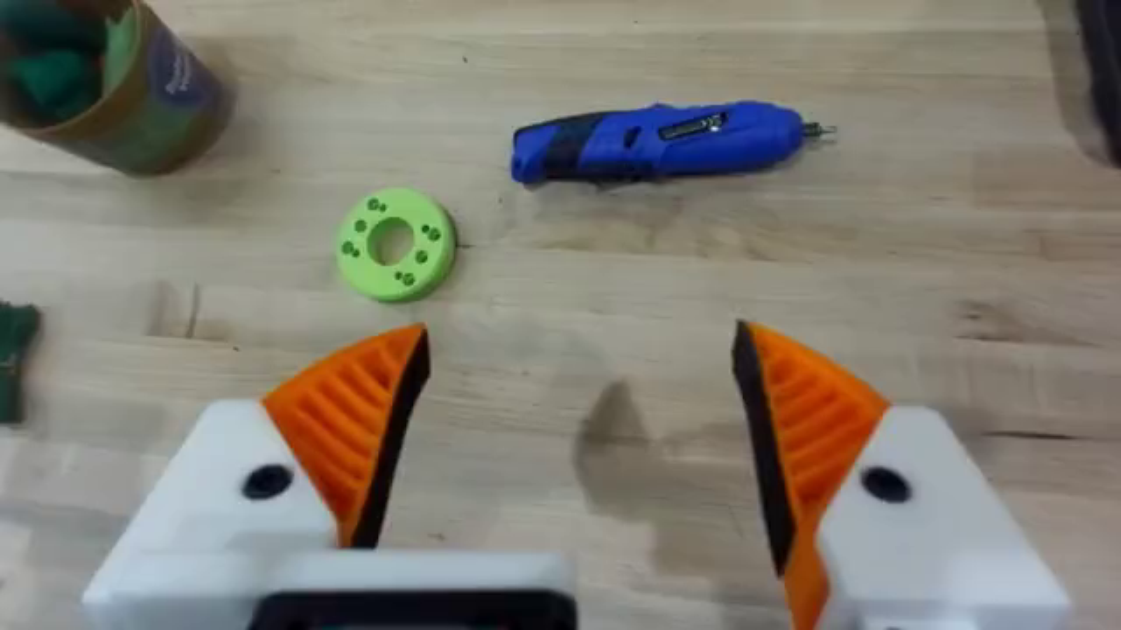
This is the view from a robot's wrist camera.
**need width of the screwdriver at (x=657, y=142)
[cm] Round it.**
5cm

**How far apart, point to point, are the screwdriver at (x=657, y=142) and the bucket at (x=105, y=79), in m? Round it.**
0.42m

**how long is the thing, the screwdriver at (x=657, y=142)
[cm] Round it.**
22cm

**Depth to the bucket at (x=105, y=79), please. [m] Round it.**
0.48m

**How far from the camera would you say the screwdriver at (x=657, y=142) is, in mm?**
441mm

